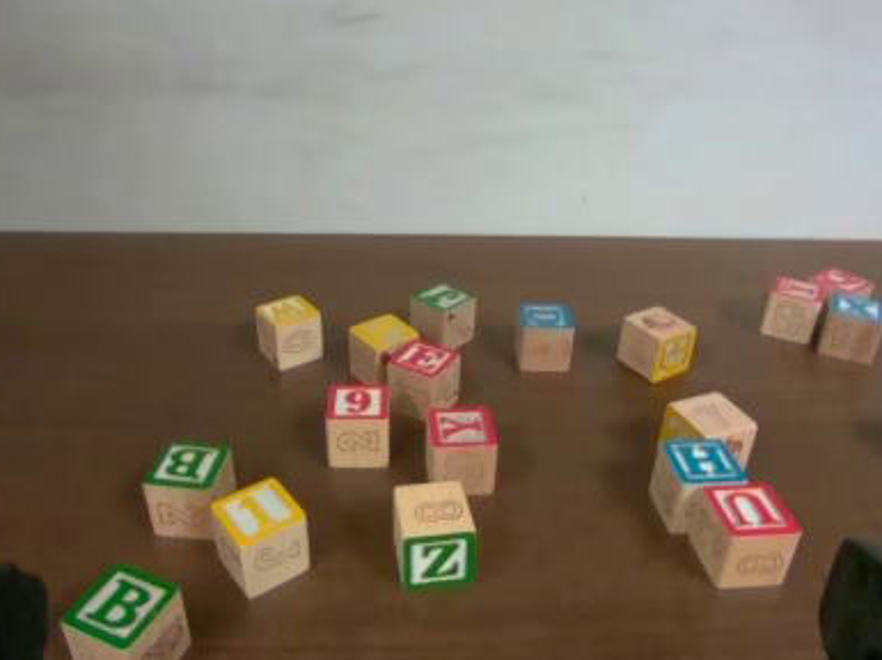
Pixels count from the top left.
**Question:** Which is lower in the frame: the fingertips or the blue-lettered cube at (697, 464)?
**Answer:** The fingertips.

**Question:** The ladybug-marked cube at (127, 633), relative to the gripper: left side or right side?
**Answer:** left

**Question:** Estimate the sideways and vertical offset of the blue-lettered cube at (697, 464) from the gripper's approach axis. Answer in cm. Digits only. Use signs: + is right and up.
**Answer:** [12.8, -12.4]

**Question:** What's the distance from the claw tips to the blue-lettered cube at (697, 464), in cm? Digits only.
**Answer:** 26.9

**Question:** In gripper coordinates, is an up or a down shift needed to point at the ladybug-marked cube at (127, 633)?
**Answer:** down

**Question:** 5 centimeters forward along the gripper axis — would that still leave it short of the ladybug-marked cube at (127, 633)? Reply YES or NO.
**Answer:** YES.

